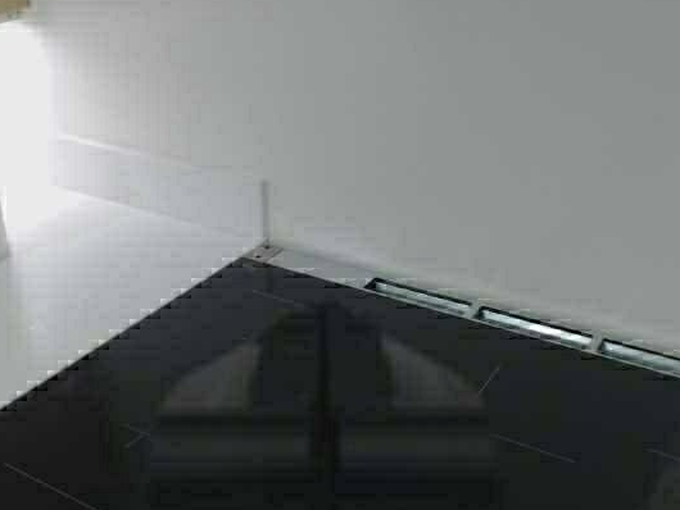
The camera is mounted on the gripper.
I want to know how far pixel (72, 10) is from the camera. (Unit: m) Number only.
1.075
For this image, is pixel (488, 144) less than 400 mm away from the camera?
nope
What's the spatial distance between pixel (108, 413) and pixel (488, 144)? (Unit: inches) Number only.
18.2
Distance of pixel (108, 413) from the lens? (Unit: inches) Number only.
31.3
